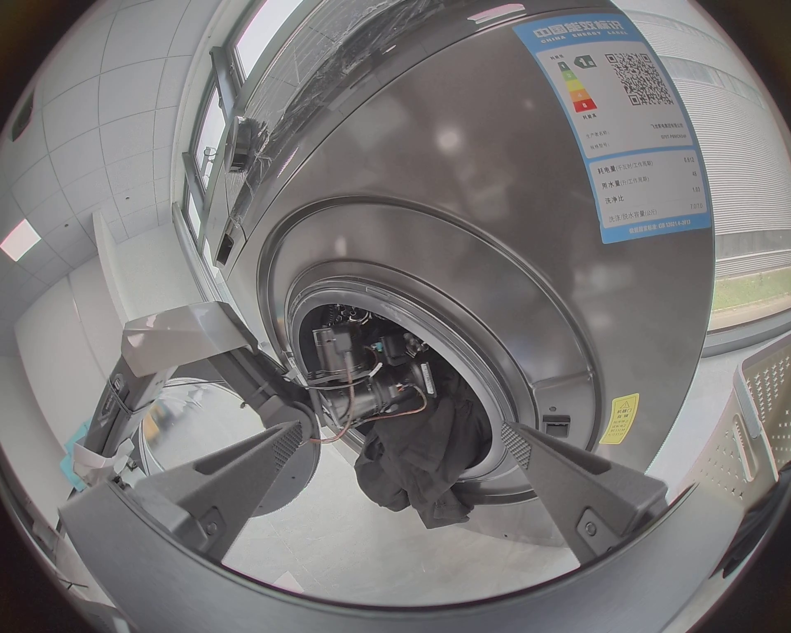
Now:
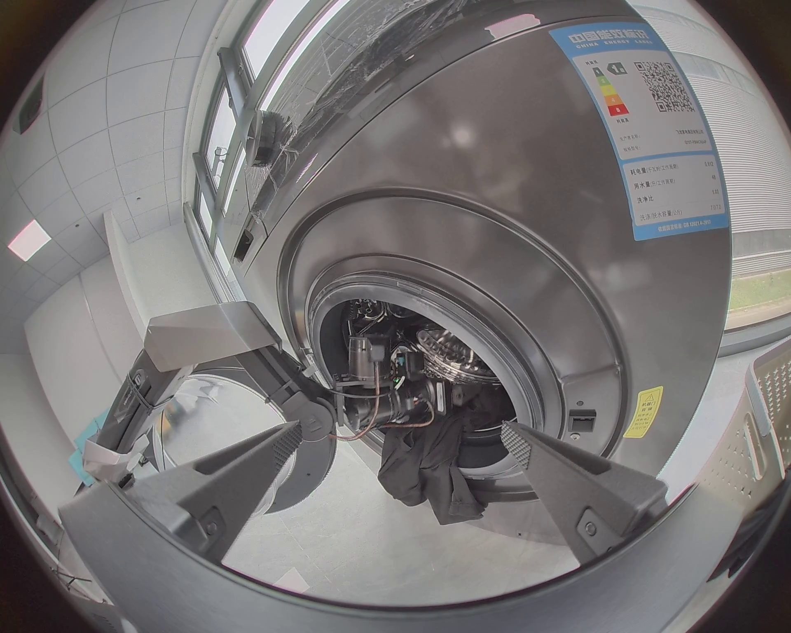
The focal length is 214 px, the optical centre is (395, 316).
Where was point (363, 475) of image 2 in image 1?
[349, 478]
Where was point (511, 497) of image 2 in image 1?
[496, 499]
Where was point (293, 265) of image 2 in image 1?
[272, 269]
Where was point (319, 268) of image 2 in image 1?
[296, 272]
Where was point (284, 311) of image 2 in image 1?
[264, 314]
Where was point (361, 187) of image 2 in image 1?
[330, 193]
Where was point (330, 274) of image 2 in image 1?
[306, 278]
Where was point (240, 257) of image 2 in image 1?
[222, 260]
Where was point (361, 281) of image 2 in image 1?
[333, 286]
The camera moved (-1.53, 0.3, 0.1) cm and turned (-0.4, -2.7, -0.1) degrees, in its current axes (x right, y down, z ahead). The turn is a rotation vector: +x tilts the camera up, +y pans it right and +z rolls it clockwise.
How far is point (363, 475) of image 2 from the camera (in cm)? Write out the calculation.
Same point in image 1: (349, 478)
Lens distortion: too large to triangulate
Depth by eye ≈ 64.6 cm
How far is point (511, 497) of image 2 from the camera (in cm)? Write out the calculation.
Same point in image 1: (496, 499)
Lens distortion: too large to triangulate
Depth by eye ≈ 22.5 cm
